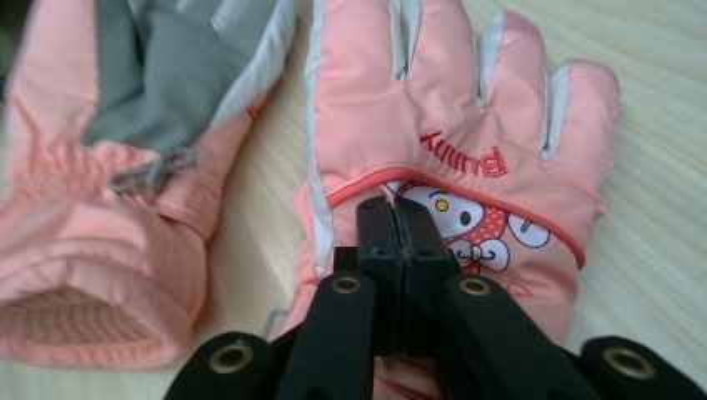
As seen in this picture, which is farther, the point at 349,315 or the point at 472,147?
the point at 472,147

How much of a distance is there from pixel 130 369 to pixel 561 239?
0.504 feet

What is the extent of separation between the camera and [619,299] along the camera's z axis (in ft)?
0.389

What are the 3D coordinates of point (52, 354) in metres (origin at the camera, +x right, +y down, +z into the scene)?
(-0.112, 0.058, 0.134)

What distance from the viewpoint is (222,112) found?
164 mm

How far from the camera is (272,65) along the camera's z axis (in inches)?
6.94

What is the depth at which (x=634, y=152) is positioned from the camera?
0.137 m

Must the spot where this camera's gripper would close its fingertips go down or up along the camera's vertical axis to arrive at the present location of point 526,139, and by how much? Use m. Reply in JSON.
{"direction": "up", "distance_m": 0.027}

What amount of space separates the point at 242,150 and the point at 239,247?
0.048 metres

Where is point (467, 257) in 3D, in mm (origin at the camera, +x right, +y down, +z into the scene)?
(32, 16, 100)

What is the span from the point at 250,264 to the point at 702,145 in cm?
17.7

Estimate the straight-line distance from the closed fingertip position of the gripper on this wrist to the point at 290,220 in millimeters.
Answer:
53

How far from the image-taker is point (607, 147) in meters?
0.114

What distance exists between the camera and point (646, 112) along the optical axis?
0.142 meters

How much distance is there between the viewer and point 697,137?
0.134 meters

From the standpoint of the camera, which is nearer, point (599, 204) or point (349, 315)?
point (349, 315)

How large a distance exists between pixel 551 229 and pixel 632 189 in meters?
0.062

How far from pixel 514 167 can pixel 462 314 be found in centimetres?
6.5

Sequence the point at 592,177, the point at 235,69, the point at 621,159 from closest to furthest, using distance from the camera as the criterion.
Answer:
the point at 592,177 < the point at 621,159 < the point at 235,69

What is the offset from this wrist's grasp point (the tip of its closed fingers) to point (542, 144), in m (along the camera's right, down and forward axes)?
(0.054, -0.025, 0.007)

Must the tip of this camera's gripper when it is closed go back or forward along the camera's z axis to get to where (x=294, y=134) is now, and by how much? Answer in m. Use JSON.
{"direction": "forward", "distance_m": 0.058}

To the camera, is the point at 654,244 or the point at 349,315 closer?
the point at 349,315

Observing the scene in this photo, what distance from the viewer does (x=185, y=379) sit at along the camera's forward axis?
50 millimetres

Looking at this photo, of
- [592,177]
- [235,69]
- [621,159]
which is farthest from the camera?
[235,69]

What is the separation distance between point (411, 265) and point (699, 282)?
109 mm

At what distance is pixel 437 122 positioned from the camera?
0.119m

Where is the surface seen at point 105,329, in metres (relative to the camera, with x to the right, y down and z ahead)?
(-0.091, 0.048, 0.133)
